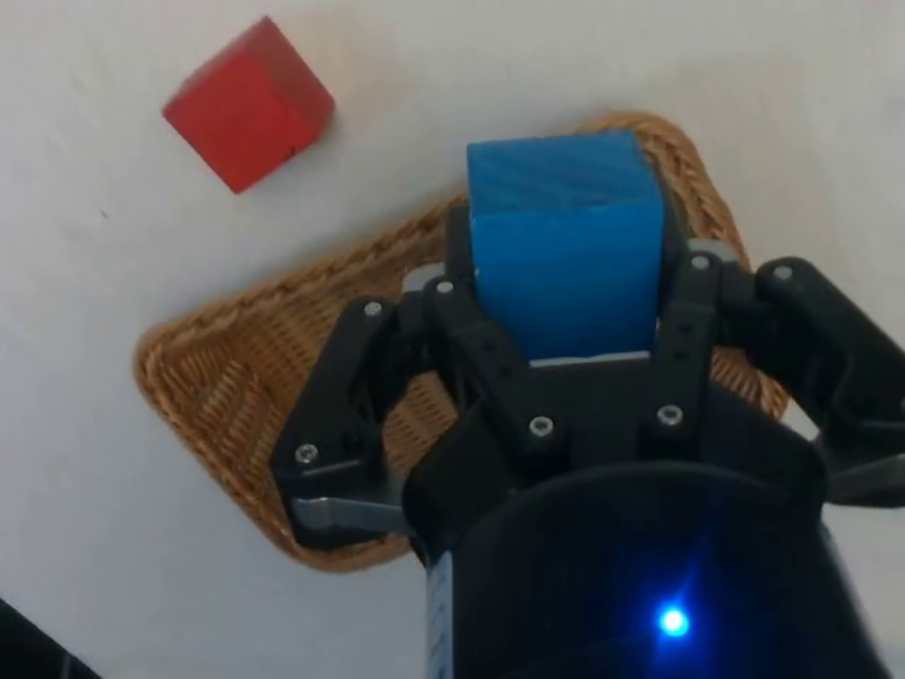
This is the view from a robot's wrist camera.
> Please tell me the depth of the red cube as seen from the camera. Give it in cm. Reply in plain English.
That's 36.7 cm.
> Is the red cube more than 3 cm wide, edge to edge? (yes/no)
yes
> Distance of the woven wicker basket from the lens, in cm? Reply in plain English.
It's roughly 47.8 cm from the lens.
